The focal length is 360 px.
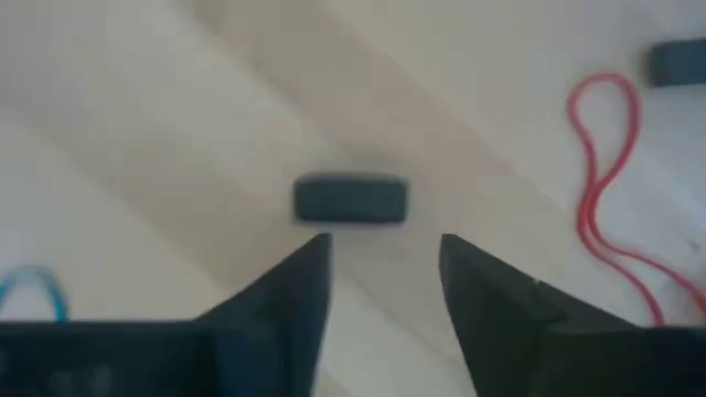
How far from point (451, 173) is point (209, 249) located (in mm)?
126

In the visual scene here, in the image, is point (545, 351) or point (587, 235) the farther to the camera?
point (587, 235)

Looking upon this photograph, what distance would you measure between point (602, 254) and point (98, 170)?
25.4 centimetres

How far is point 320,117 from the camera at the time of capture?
6.82 inches

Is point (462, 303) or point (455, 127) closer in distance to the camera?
point (462, 303)

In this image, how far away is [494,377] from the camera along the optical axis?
0.07m

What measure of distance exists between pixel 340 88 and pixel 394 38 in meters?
0.04

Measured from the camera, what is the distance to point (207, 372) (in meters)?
0.04

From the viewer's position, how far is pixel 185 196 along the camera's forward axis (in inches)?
6.99

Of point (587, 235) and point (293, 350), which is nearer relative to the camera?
point (293, 350)

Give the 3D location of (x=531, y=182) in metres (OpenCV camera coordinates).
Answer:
(0.087, -0.008, 0.173)

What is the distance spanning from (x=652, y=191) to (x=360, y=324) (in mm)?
157

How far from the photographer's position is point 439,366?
0.597ft

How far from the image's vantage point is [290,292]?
6.9cm

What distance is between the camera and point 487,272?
0.08 meters

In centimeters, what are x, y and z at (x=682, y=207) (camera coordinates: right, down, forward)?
(16.0, 0.4, 17.3)

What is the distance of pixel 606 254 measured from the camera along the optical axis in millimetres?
175
